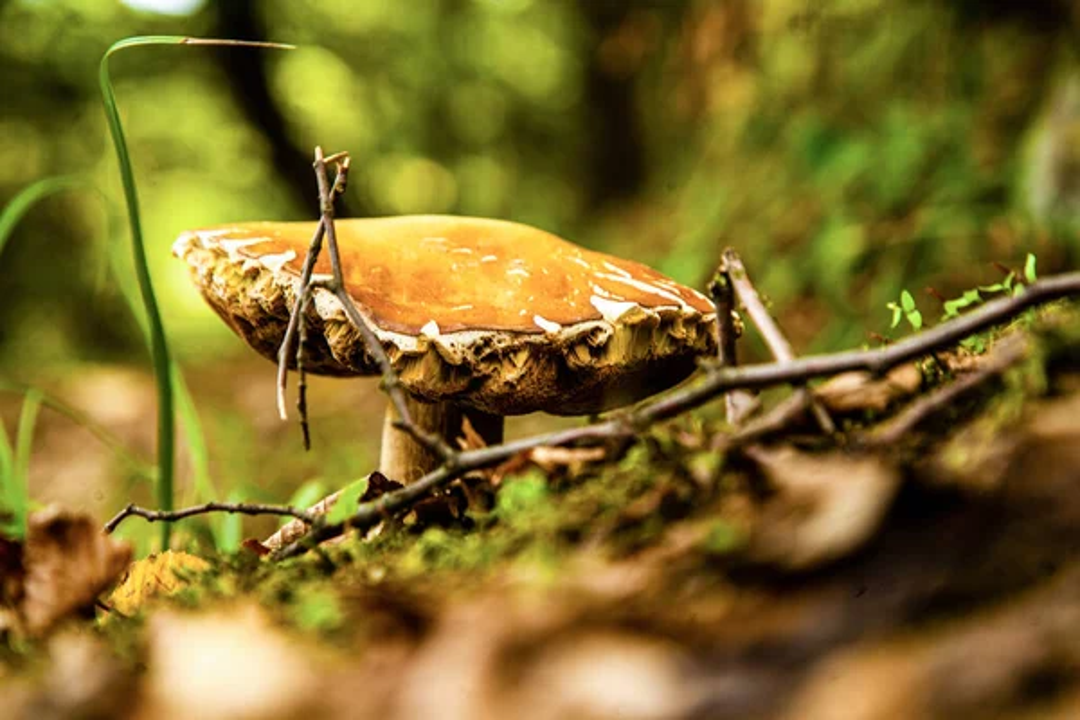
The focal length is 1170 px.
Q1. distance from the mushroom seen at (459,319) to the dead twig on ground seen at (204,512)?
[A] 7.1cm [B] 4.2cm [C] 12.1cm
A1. [A] 7.1cm

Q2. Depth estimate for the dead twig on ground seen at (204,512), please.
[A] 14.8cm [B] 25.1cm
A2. [B] 25.1cm

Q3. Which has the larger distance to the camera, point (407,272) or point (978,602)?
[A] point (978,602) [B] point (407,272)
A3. [B] point (407,272)

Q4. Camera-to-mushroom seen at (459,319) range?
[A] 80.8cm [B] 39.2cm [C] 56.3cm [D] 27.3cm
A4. [D] 27.3cm

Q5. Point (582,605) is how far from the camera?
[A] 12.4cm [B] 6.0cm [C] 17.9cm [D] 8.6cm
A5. [C] 17.9cm

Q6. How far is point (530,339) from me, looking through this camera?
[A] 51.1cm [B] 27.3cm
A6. [B] 27.3cm

